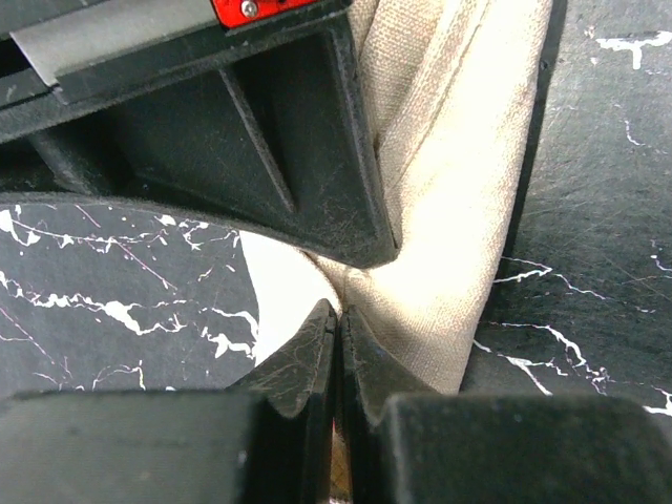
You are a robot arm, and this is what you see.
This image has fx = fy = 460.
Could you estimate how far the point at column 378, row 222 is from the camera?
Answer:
Around 126 mm
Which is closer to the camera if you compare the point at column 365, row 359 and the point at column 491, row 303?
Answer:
The point at column 365, row 359
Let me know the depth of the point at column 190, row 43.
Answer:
Around 70 mm
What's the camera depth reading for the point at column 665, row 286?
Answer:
Around 120 mm
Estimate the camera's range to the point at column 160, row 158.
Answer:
Around 102 mm
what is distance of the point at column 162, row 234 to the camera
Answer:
Around 213 mm
